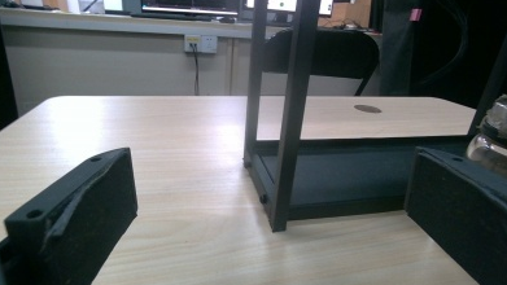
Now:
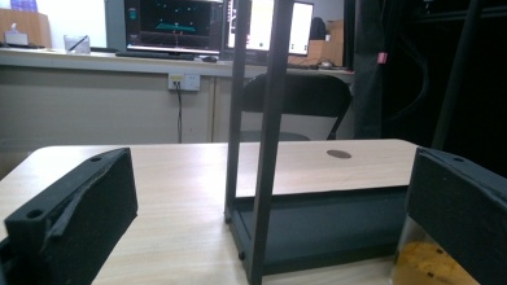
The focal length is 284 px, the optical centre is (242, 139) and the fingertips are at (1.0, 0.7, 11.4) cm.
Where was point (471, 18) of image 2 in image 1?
out of view
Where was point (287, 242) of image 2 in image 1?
[315, 187]
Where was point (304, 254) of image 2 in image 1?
[334, 200]
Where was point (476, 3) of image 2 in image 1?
out of view
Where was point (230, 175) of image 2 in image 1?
[250, 122]
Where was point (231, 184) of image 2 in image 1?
[251, 130]
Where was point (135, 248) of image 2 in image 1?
[145, 189]
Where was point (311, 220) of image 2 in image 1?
[342, 167]
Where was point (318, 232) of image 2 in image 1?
[349, 179]
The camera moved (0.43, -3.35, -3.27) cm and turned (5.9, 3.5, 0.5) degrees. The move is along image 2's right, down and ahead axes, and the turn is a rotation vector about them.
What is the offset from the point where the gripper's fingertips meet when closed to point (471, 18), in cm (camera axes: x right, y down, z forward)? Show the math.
In image 1: out of view, so can't triangulate
Depth ≈ 24.6 cm
Right of the camera ≈ 20.1 cm
Down from the camera ≈ -10.6 cm
From the fingertips = (right, down, depth) - fingertips = (20.1, -10.6, 24.6) - (1.0, 0.7, 11.4) = (19.1, -11.3, 13.2) cm
Between the fingers? no
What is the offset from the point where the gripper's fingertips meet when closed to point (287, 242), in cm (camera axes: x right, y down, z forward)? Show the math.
In image 1: (315, 187)
Lens distortion: small
With the camera's turn undone = (315, 187) rotated by (-5.9, -3.5, -0.5) degrees = (299, 216)
Disparity in y = 216 - 242 = -26 px
Pixels from centre = 216 - 139 = 77 px
Depth = (focal length × move down - pixels from centre × move ahead) / disparity = (284 × (-3.35) - 77 × (-3.27)) / (-26) = (-951.4 - (-251.79)) / (-26) = -699.61 / (-26) = 26.9 cm
Right of the camera = (x - centre x) × depth / focal length = (287 - 242) × 26.9 / 284 = 4.3 cm
Down from the camera = (y - centre y) × depth / focal length = (242 - 139) × 26.9 / 284 = 9.8 cm
From the fingertips = (right, down, depth) - fingertips = (4.3, 9.8, 26.9) - (1.0, 0.7, 11.4) = (3.3, 9.1, 15.5) cm
Between the fingers? no
